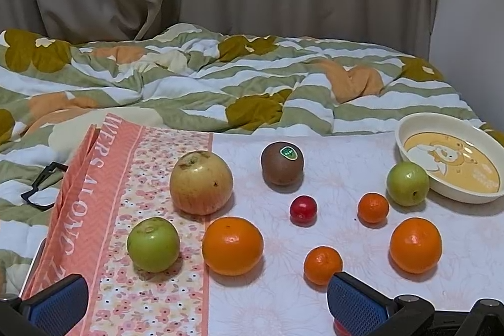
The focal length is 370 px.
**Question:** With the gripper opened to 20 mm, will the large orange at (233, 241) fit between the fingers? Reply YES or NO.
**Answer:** NO.

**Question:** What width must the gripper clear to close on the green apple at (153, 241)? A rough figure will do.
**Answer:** 49 mm.

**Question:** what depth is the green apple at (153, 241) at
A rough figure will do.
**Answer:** 343 mm.

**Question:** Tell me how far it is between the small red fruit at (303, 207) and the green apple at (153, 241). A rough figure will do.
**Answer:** 165 mm.

